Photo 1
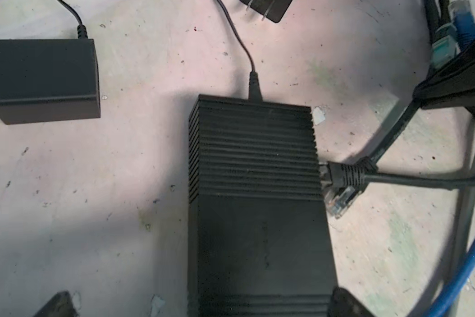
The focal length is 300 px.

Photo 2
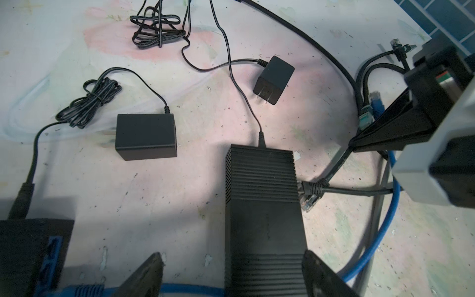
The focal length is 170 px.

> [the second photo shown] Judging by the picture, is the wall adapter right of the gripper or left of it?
left
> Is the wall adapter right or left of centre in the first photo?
left
